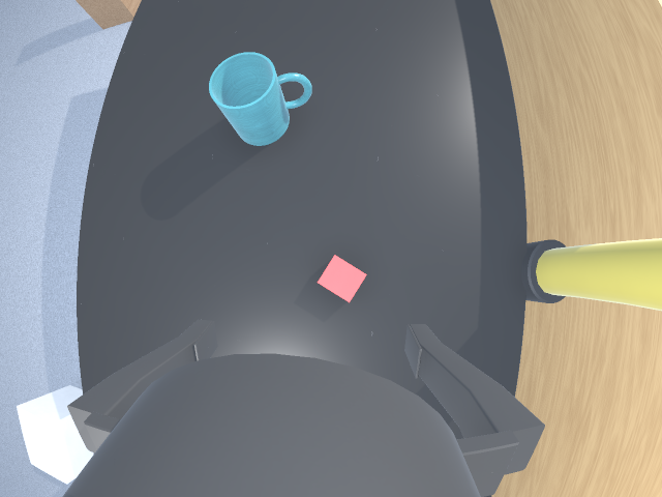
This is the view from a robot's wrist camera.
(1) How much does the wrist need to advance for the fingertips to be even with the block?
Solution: 9.1 inches in the pointing direction.
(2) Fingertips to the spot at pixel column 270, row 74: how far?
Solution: I'd put it at 12.9 inches.
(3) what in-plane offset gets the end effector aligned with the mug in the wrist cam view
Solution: Roughly 4.0 inches left and 7.8 inches up.
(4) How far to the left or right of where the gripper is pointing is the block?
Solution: Close to 0.9 inches right.
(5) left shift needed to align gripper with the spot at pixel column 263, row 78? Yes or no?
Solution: Yes.
